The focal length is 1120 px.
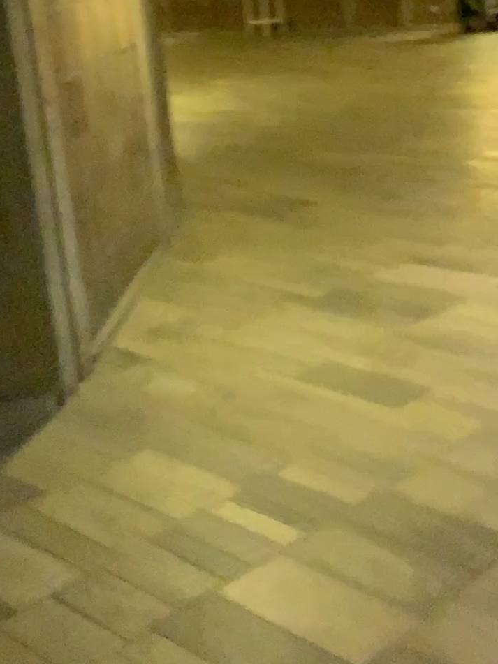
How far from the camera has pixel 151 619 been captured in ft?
8.48

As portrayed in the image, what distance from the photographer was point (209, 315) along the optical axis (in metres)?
4.69

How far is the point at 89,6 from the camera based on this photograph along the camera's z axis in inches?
171

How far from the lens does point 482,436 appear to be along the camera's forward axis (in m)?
3.37

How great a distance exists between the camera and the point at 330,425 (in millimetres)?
3539

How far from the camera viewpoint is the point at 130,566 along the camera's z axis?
111 inches

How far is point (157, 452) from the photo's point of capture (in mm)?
3460

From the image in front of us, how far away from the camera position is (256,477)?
323cm
